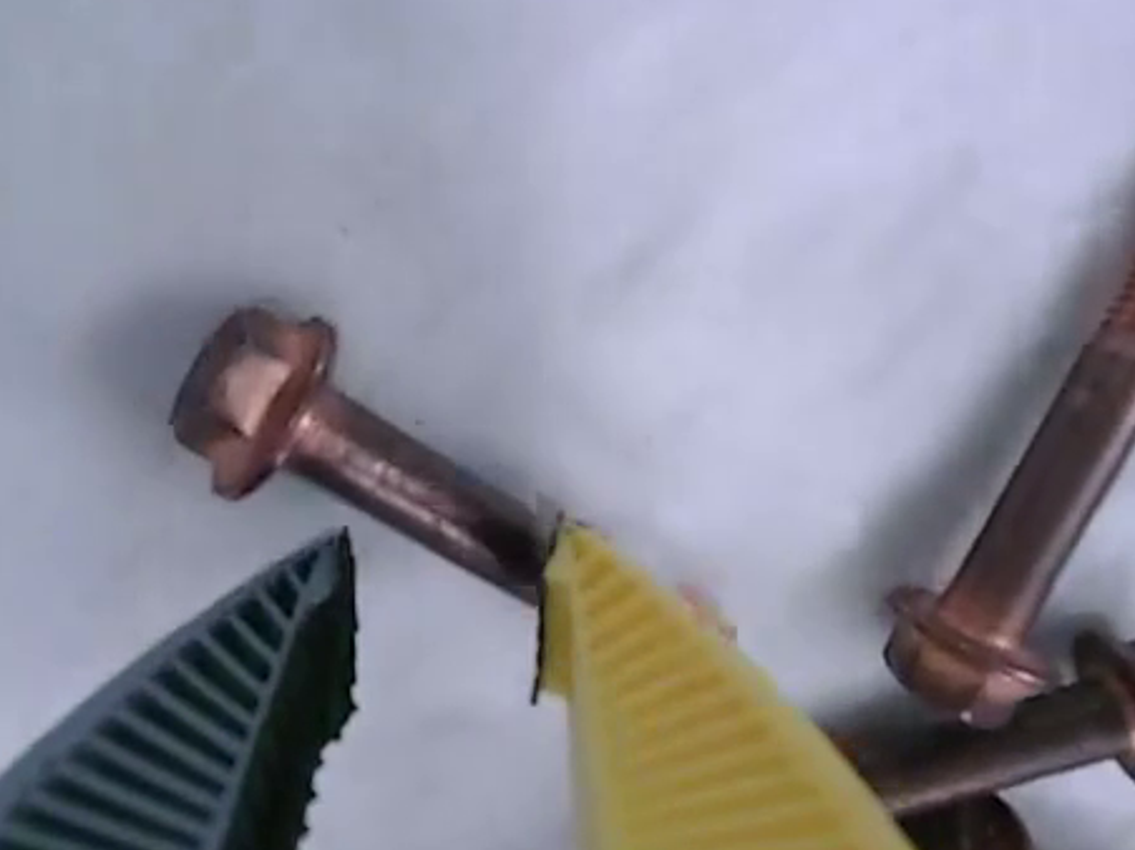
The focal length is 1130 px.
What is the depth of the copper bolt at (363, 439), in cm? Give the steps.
Real span ≈ 4.2 cm
Opposite edges: (188, 377), (496, 486)
Span in the image = √((496 - 188)² + (486 - 377)²) = 327 px
Distance = focal length × real span / span in the image = 1130 × 4.2 / 327 = 14.5 cm
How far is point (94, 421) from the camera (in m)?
0.135
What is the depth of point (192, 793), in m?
0.087
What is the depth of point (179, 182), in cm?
12.7
